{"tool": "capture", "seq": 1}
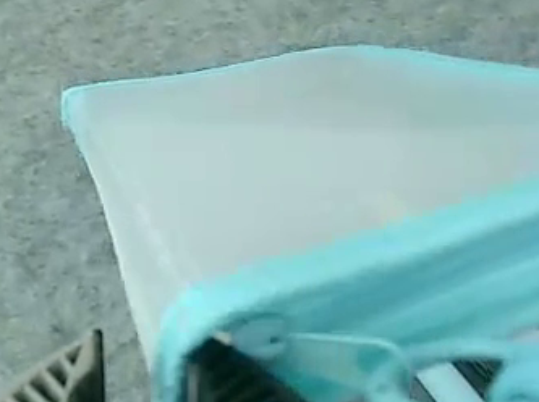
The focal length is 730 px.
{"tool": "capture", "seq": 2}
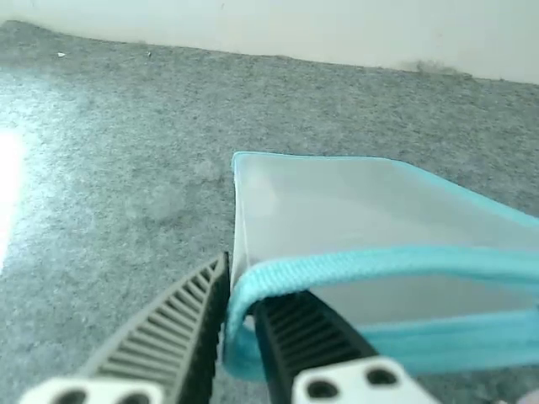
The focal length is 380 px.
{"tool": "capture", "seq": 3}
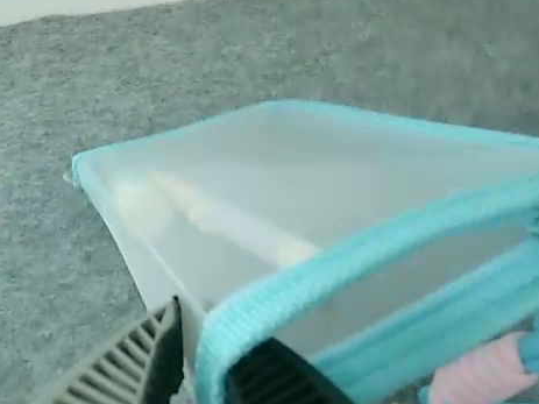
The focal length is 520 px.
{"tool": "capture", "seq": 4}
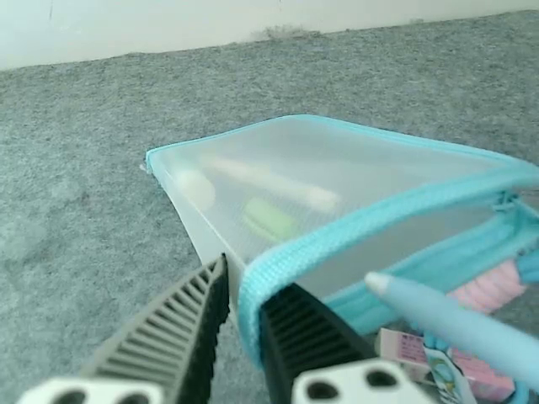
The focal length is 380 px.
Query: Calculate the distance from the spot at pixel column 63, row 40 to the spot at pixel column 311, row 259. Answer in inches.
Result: Roughly 16.4 inches.
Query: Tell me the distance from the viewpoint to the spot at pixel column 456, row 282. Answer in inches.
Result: Roughly 5.0 inches.
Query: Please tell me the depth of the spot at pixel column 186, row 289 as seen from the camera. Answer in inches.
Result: Roughly 4.2 inches.
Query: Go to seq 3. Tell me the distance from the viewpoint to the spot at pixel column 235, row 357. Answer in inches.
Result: Roughly 3.7 inches.
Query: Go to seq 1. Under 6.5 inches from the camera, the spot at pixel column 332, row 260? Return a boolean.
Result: True
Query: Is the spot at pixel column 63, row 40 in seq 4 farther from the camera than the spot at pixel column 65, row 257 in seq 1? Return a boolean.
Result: True
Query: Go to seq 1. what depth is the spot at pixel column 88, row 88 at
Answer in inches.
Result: Roughly 12.8 inches.
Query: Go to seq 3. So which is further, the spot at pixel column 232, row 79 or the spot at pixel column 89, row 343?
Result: The spot at pixel column 232, row 79.
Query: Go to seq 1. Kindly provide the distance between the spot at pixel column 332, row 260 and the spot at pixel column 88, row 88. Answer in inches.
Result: Roughly 9.3 inches.
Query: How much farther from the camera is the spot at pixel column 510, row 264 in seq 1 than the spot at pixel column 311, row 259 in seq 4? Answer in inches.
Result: 1.1 inches.
